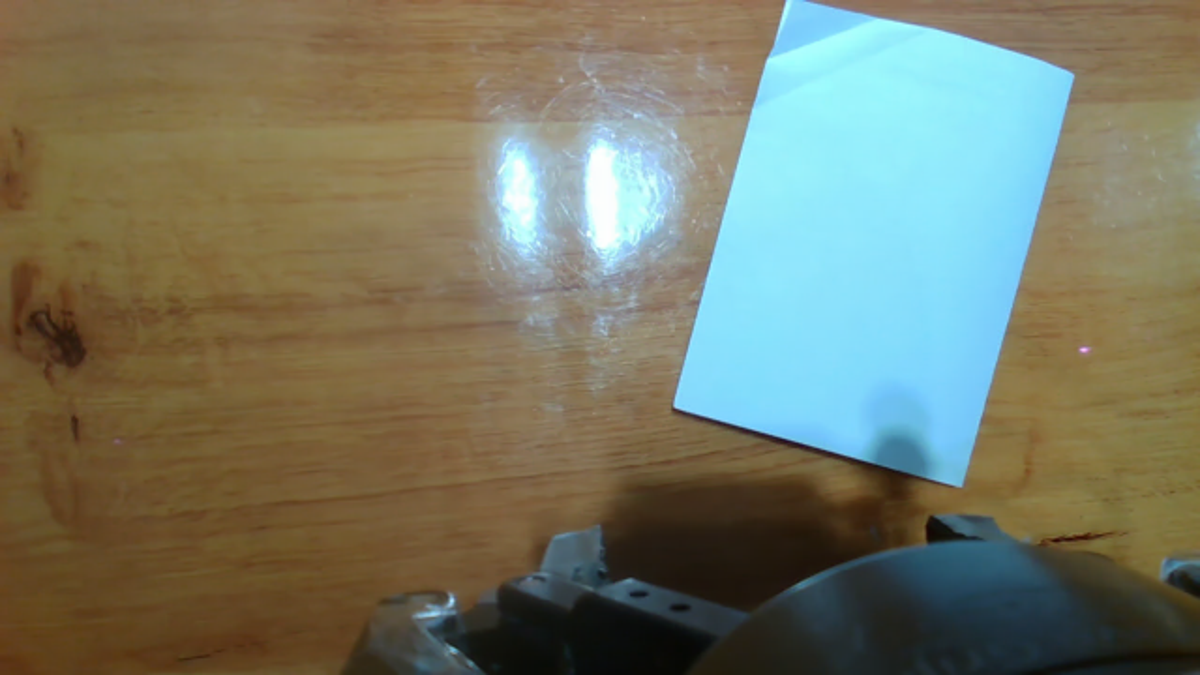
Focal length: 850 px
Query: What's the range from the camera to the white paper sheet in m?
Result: ~0.421 metres
